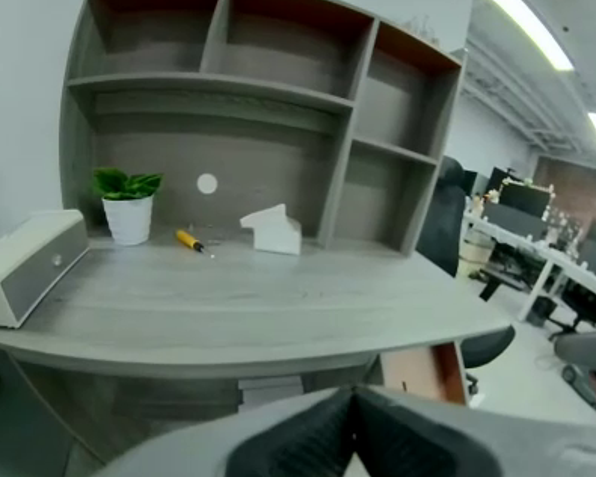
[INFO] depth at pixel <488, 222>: 210.3 centimeters
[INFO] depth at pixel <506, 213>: 189.7 centimeters
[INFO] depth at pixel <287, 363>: 23.9 centimeters
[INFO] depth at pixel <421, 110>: 59.0 centimeters
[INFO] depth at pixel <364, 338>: 27.4 centimeters
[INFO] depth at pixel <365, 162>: 63.2 centimeters
